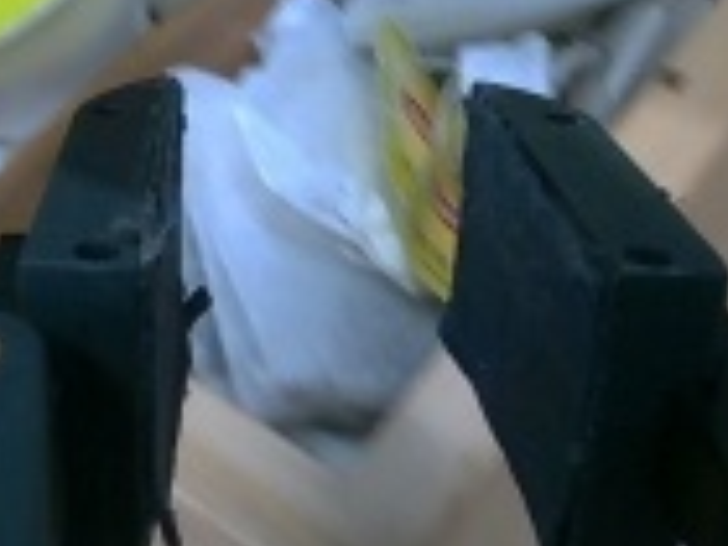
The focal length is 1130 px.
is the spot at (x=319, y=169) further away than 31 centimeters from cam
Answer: no
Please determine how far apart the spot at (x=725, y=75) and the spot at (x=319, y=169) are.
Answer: 5.3 centimeters
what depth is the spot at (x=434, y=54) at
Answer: 16.3 centimeters
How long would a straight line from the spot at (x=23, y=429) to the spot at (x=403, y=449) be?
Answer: 6.5 centimeters
